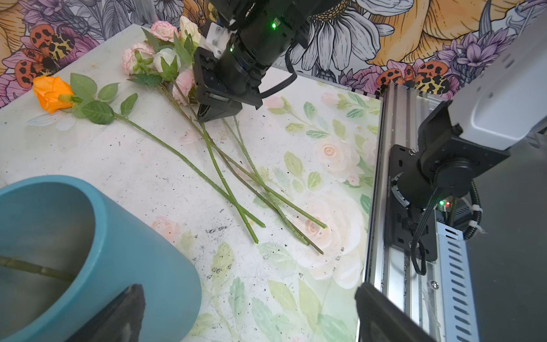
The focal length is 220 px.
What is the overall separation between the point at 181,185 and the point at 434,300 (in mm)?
392

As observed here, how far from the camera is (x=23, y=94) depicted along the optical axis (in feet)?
1.389

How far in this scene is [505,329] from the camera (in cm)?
30.5

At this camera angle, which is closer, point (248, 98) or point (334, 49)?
point (248, 98)

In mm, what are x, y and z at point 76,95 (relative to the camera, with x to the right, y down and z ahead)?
(-385, -138, 389)

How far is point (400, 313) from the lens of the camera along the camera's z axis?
0.255 feet

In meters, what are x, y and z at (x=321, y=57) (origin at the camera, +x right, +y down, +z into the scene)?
(0.121, -0.279, 0.593)

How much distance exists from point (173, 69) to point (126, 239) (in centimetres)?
41.2

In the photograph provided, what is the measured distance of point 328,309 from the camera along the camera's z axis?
28.3 cm

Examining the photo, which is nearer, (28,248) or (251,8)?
(28,248)

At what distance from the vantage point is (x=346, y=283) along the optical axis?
303mm

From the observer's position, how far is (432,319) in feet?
0.981

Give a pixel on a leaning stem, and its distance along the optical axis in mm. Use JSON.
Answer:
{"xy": [16, 265], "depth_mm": 91}

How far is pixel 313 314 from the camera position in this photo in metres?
0.277

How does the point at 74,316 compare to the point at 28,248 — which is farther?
the point at 28,248

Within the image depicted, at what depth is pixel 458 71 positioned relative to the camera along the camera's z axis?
0.526 m

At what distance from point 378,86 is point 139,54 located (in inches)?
22.87

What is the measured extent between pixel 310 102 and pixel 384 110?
0.570ft
